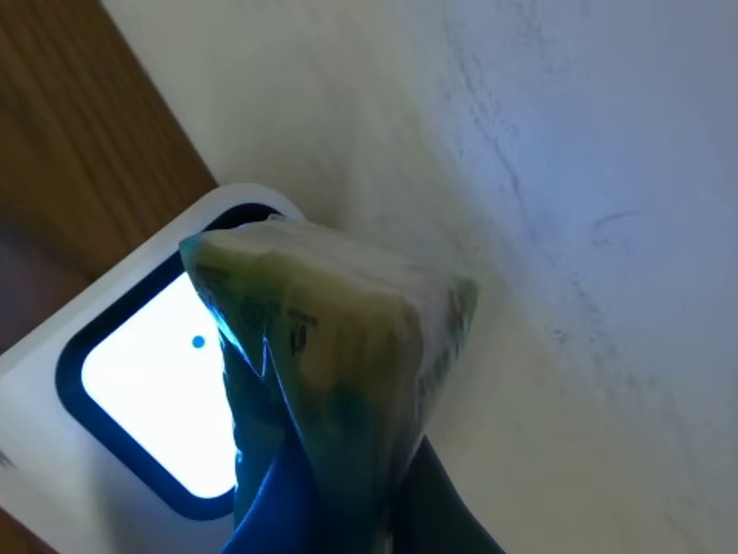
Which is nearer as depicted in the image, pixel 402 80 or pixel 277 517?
pixel 277 517

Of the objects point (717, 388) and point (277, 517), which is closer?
point (277, 517)

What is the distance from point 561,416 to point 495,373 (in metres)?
0.034

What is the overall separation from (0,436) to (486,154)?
6.86 inches

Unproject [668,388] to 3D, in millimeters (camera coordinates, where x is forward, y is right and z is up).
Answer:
(197, 114, -43)

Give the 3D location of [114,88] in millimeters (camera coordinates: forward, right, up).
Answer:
(225, -119, 88)

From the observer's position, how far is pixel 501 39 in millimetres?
159

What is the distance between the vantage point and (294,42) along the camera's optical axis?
7.72 inches

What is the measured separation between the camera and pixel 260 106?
22.2 centimetres

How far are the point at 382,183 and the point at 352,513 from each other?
157 mm

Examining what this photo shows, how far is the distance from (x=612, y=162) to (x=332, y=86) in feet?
0.348

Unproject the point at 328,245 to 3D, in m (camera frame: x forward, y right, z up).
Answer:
(0.098, -0.008, 0.006)

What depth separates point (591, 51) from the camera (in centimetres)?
14.9

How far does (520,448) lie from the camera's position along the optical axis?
0.829 feet

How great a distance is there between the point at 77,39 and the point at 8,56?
0.033 meters

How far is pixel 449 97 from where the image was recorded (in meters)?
0.178

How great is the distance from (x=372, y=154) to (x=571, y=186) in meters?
0.077

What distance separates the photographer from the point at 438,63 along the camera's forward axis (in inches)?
6.82

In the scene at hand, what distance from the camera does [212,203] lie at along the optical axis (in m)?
0.155

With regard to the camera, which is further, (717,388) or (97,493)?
(717,388)

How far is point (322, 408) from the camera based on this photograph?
7.4 cm

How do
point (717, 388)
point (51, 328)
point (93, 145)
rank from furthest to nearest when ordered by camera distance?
point (93, 145) > point (717, 388) > point (51, 328)

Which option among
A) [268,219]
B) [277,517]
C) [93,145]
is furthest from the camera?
[93,145]
